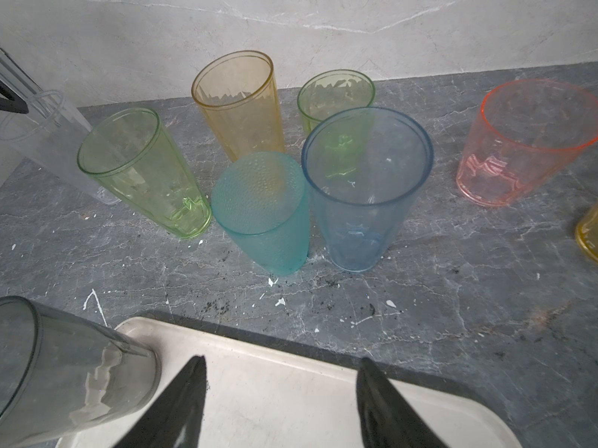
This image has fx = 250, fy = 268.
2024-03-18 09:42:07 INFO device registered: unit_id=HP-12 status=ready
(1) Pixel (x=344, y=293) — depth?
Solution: ~10.5 inches
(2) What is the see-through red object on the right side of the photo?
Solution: It is a red tumbler.
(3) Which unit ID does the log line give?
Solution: The unit ID is HP-12.
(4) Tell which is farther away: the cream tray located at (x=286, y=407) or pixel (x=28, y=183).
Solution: Pixel (x=28, y=183)
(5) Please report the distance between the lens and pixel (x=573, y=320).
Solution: ~9.2 inches
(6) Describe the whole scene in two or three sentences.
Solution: Several see-through tumblers in different colours stand on a dark grey, marbled surface in front of a pale wall. A light-coloured tray lies at the bottom of the view, with two dark gripper fingers reaching over it.
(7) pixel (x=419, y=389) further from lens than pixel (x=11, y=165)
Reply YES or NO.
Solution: NO
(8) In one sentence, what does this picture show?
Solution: It shows a robot gripper's view of colourful clear tumblers on a dark marbled surface beside a pale tray.
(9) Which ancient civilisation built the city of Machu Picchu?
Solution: The Inca civilisation built Machu Picchu.
